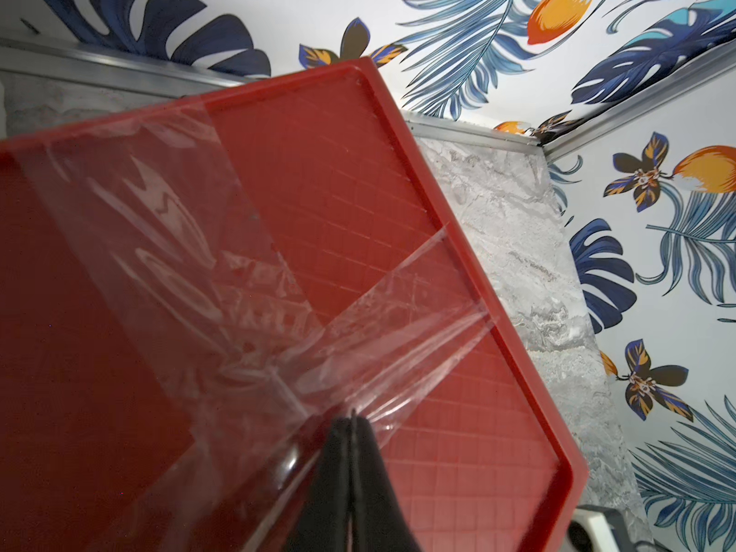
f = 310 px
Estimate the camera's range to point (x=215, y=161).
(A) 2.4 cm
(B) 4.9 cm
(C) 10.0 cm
C
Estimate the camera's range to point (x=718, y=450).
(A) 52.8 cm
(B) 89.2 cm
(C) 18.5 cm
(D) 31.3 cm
A
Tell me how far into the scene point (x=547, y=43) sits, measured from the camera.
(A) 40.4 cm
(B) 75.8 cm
A
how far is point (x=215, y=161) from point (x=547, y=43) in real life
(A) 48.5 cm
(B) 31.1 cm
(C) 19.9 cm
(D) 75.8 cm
A
